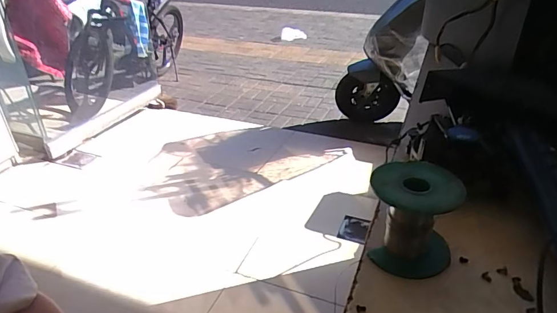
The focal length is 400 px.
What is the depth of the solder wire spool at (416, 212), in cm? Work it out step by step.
Edge pixels: (416, 161), (416, 279)
True size ≈ 9.4 cm
Size in pixels = 279 - 161 = 118 px
Depth = focal length * true size / size in pixels = 400 * 9.4 / 118 = 31.9 cm
